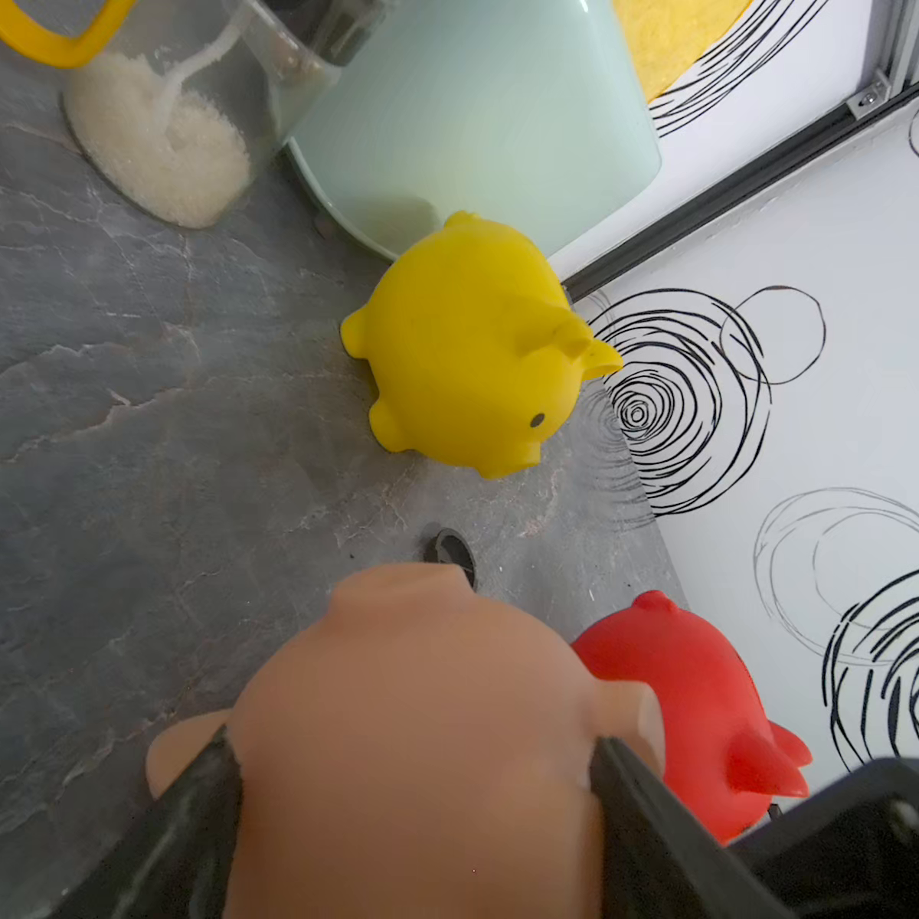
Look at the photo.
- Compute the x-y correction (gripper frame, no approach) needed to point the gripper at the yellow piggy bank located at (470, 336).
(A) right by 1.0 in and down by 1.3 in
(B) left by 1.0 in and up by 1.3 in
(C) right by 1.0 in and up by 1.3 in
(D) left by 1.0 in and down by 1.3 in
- (C) right by 1.0 in and up by 1.3 in
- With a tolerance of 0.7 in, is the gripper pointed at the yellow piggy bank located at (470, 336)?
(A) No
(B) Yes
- (A) No
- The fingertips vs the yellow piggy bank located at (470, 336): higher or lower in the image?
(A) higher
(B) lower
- (B) lower
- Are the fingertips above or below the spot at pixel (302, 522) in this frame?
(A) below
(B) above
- (A) below
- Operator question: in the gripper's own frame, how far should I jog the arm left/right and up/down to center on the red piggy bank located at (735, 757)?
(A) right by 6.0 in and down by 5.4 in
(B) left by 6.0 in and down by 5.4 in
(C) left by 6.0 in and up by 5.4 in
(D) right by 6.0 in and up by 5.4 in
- (A) right by 6.0 in and down by 5.4 in
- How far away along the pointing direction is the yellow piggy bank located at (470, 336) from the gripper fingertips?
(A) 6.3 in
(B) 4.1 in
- (A) 6.3 in
